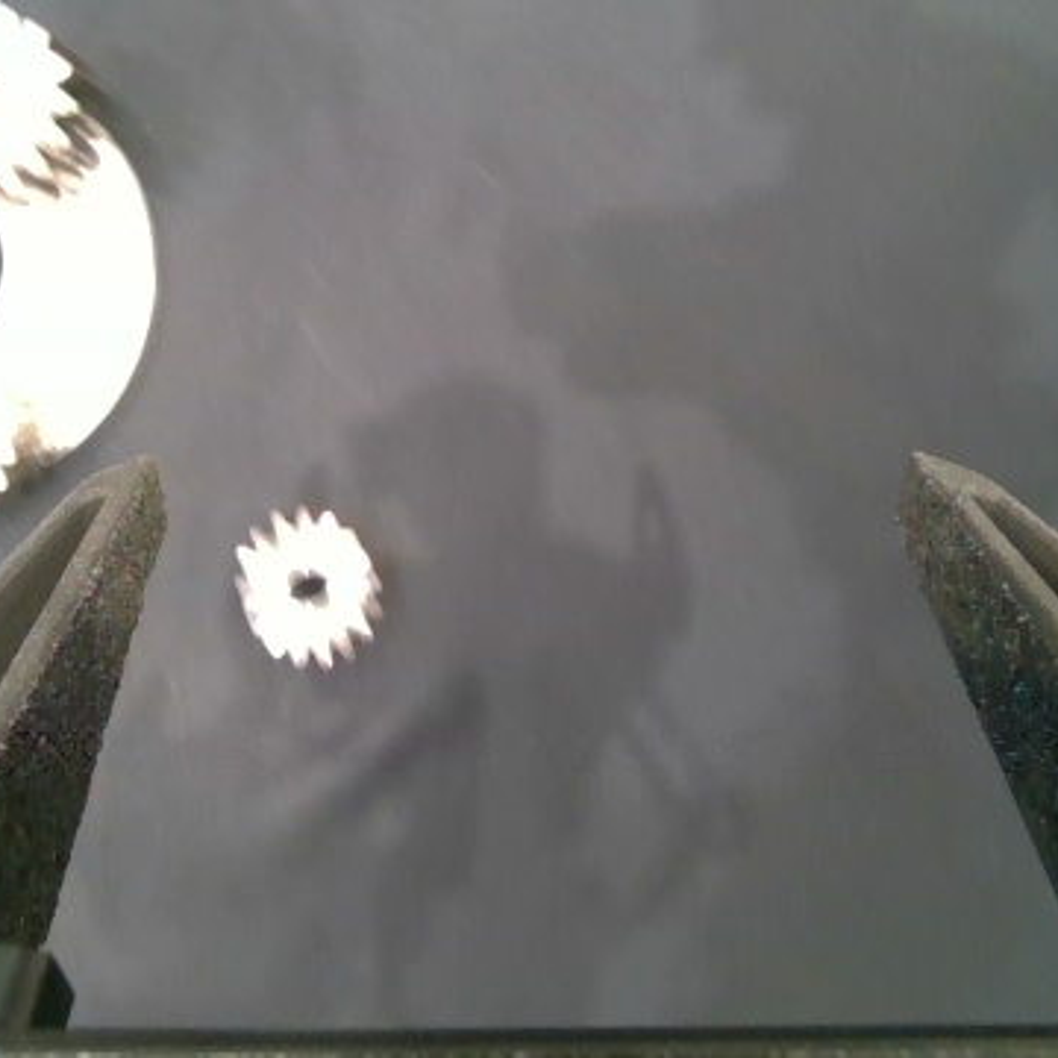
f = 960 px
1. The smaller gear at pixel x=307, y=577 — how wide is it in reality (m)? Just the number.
0.041
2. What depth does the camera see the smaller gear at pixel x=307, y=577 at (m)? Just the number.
0.293
